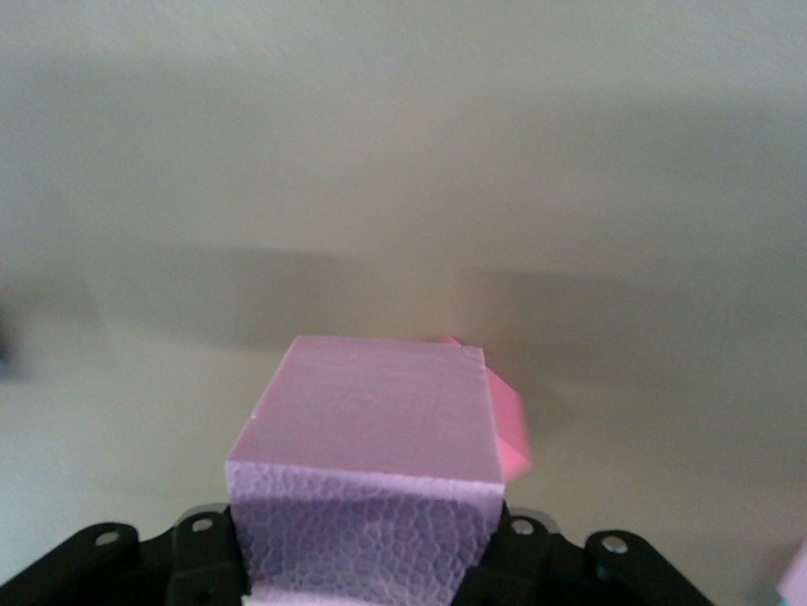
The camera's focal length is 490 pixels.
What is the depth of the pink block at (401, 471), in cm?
10.4
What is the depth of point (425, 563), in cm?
10.7
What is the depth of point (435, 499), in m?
0.100
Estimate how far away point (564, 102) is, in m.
0.227
